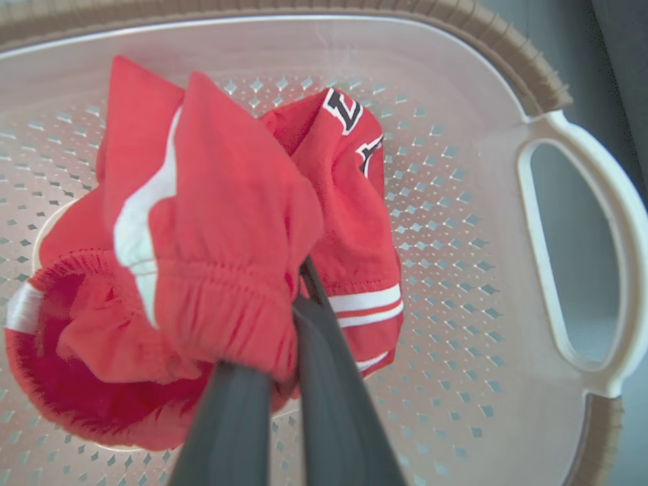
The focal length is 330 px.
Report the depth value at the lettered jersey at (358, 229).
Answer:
147mm
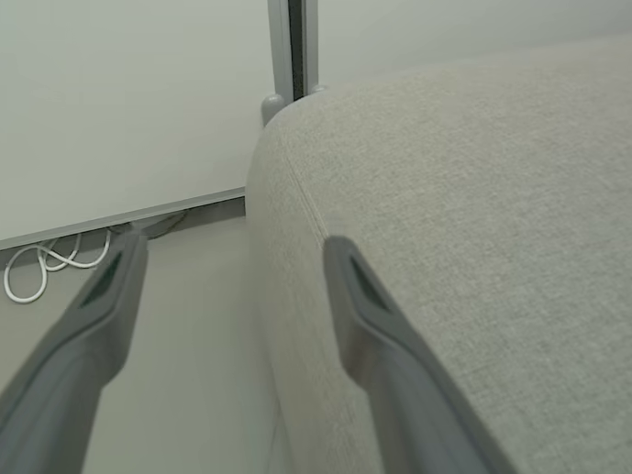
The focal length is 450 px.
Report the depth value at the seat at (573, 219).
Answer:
254mm
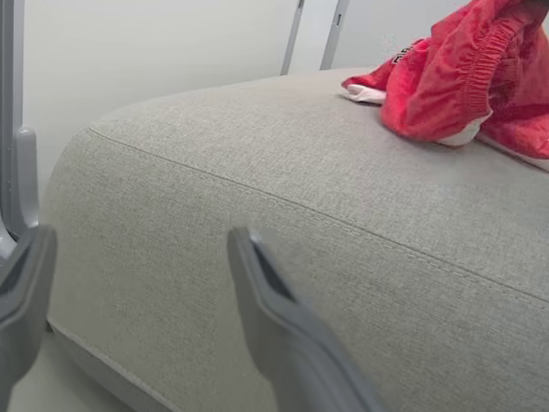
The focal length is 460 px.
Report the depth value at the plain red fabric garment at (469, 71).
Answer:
382mm
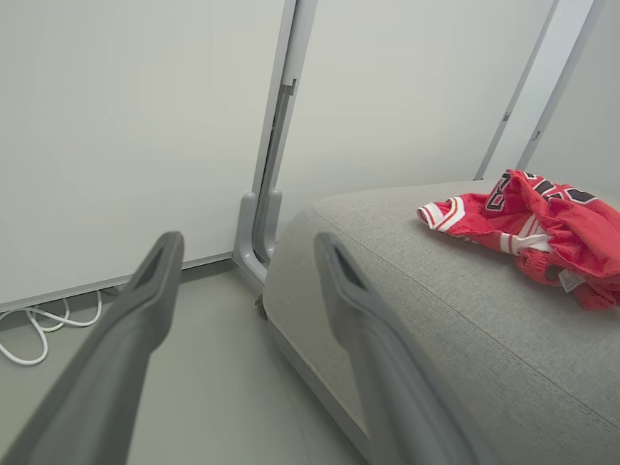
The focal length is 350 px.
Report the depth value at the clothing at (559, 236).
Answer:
410mm
